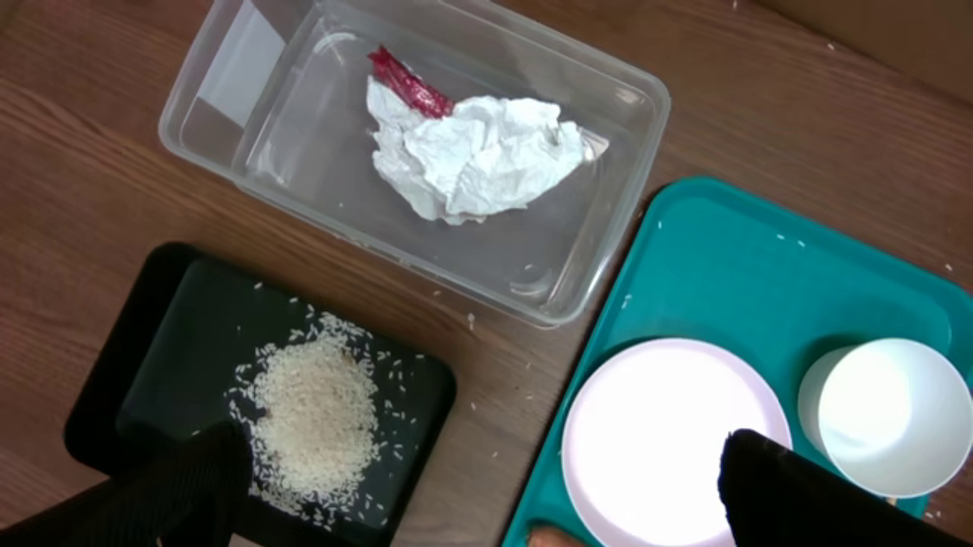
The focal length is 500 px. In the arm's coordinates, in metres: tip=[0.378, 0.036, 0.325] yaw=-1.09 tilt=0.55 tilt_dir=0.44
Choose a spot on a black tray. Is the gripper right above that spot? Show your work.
Black tray: at (198, 318)
Spot straight below the gripper: (475, 348)
Gap right in the image ≈ -0.239 m
Gap up in the image ≈ 0.022 m
Image right, in the arm's axes = (cos(yaw), sin(yaw)) = (cos(-1.09), sin(-1.09)) = (0.462, -0.887)
Image up, in the arm's axes = (-sin(yaw), cos(yaw)) = (0.887, 0.462)
Move = gap right × image right + gap up × image up = -0.239 × (0.462, -0.887) + 0.022 × (0.887, 0.462) = (-0.091, 0.222) m
Target = tip + move = (0.378, 0.036) + (-0.091, 0.222) = (0.287, 0.258) m
Length of the move = √((-0.091)² + 0.222²) = 0.240 m
Lined up (within 0.02 m)? 0.240 ≥ 0.02, so no
